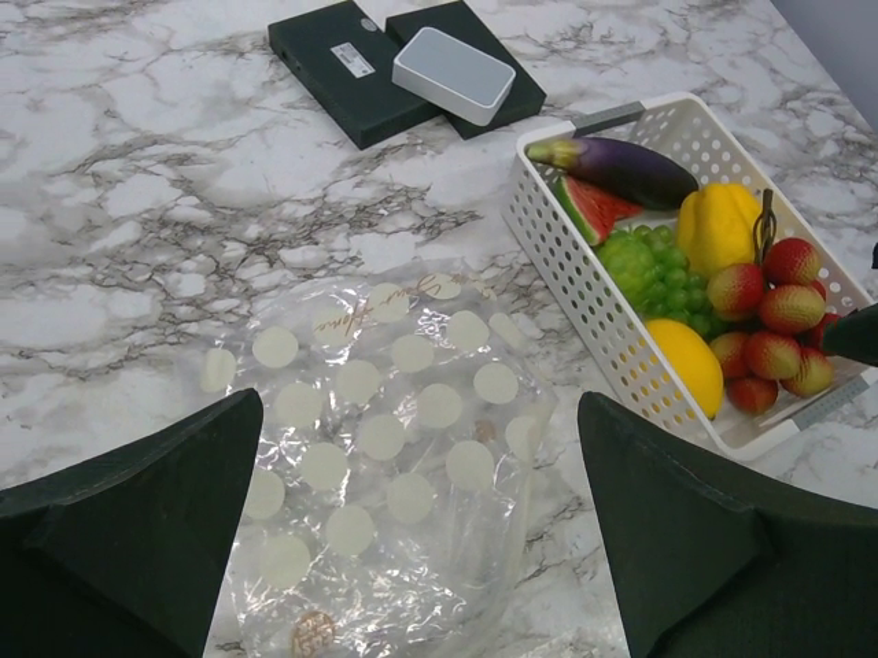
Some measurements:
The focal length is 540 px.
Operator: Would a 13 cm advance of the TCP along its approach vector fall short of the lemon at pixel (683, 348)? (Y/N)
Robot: Y
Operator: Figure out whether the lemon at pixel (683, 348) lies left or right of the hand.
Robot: right
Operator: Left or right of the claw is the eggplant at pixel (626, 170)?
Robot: right
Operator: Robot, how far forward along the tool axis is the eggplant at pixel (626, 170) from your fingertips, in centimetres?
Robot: 32
